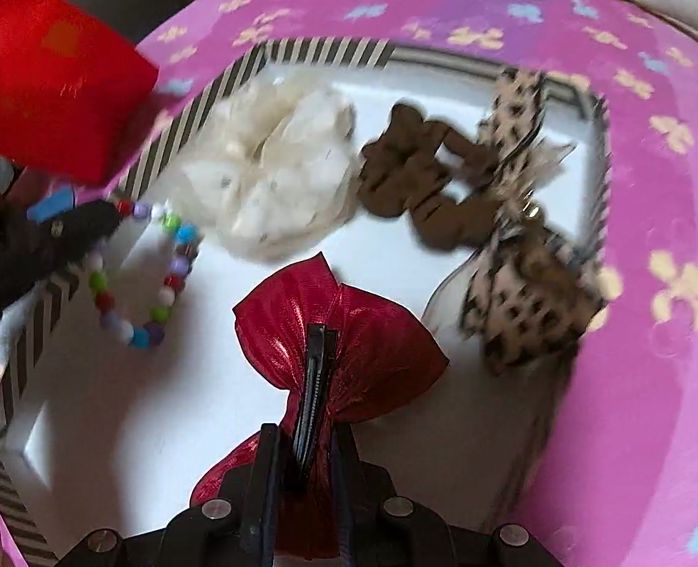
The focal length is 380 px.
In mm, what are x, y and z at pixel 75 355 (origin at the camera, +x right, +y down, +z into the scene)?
(-156, 37, 171)

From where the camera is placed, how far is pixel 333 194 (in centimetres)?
15.5

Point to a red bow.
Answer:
(342, 325)

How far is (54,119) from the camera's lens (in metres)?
0.18

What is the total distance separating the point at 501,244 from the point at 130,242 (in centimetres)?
19.5

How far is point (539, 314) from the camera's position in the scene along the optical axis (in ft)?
0.35

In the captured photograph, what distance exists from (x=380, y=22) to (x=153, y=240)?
0.28 m

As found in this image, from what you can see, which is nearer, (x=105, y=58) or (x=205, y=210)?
(x=205, y=210)

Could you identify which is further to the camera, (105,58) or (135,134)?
(135,134)

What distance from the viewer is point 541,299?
105 millimetres

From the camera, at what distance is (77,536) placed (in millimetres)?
119

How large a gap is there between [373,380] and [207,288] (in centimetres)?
9.9

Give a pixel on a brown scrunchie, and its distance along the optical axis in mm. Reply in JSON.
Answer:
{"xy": [416, 183], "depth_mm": 152}

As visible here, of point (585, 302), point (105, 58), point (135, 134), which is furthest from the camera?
point (135, 134)

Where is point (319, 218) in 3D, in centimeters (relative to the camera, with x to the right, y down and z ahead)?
(-1.3, -2.8, 16.3)

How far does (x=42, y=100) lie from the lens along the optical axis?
0.17m

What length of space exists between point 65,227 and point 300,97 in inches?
5.36

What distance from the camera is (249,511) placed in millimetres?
70

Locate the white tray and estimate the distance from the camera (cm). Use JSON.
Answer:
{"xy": [148, 433], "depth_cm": 14.2}

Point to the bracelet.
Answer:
[139, 280]

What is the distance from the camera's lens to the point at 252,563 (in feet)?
0.19
